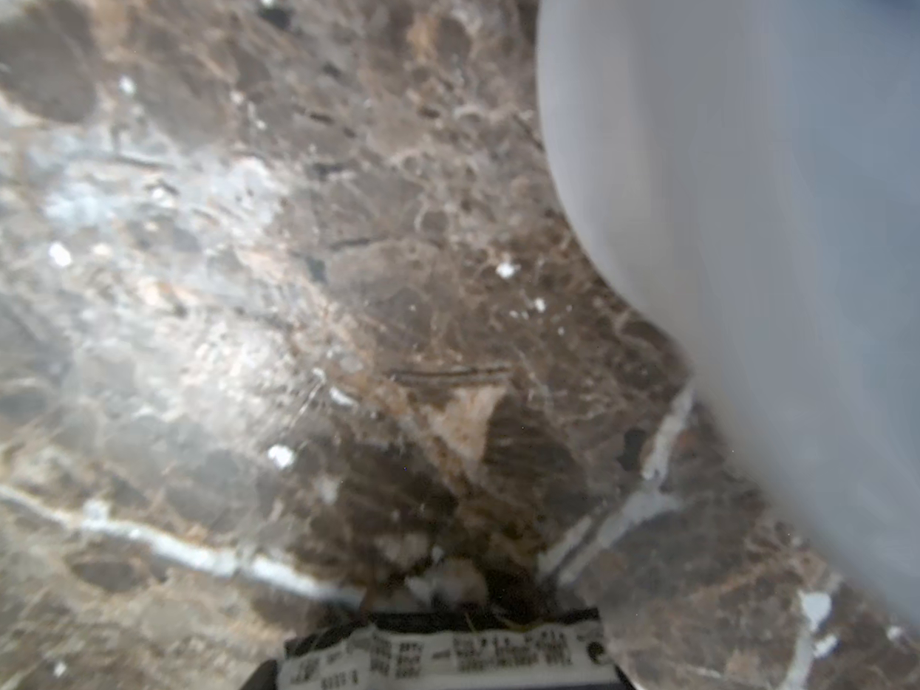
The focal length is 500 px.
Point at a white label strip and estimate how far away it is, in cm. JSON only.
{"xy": [375, 669], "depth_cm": 8.1}
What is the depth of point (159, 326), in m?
0.088
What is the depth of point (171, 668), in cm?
11.1
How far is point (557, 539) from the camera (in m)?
0.103
